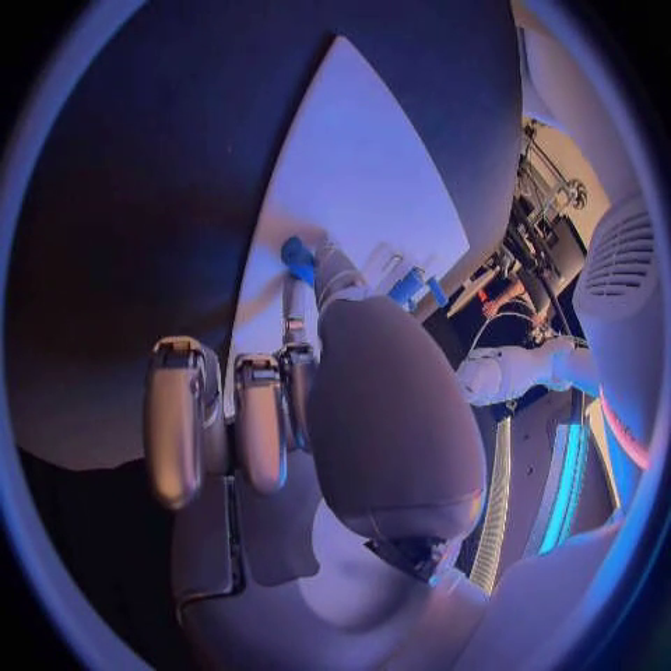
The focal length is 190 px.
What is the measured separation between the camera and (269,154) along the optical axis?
6.0cm

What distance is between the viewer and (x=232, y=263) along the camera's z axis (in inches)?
3.60

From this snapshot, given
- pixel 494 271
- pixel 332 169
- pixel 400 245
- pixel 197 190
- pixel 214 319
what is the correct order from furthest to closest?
pixel 494 271
pixel 400 245
pixel 214 319
pixel 332 169
pixel 197 190

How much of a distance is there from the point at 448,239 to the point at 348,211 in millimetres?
189

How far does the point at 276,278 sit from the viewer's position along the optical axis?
4.64 inches

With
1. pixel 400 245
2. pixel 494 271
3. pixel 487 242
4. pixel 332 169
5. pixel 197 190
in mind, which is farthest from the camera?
pixel 494 271

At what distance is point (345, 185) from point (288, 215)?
3.4cm

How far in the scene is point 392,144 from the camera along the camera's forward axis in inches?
3.14

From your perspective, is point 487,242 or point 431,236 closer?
point 431,236

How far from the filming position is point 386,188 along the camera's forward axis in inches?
4.10

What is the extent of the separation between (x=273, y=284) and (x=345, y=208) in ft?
0.199

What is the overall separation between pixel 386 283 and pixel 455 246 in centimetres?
17.6

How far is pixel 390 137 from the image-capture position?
3.00 inches

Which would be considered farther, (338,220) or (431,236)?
(431,236)

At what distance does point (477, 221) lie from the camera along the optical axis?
226 millimetres

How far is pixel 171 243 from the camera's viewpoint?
6.2 cm

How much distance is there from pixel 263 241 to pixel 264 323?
6.8cm

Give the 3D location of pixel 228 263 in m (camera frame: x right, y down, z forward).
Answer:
(-0.055, -0.031, 0.090)

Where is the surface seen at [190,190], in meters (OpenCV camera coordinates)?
(-0.055, -0.045, 0.053)

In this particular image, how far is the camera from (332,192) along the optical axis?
0.089 metres

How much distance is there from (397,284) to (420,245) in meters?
0.049

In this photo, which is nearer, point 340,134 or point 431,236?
point 340,134

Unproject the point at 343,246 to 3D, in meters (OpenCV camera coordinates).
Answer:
(0.009, -0.051, 0.129)
